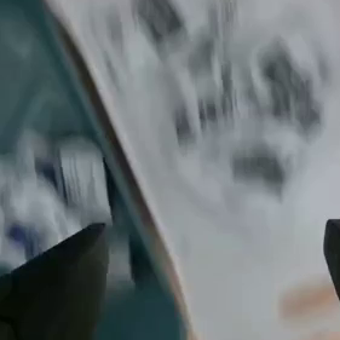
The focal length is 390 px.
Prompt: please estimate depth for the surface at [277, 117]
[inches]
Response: 8.5

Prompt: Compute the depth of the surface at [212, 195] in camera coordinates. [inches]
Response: 8.7

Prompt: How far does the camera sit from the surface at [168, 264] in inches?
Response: 9.3

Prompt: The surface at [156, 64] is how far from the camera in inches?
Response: 7.9

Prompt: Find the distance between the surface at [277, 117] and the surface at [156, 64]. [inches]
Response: 2.8

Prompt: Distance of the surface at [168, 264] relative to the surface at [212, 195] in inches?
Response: 2.0

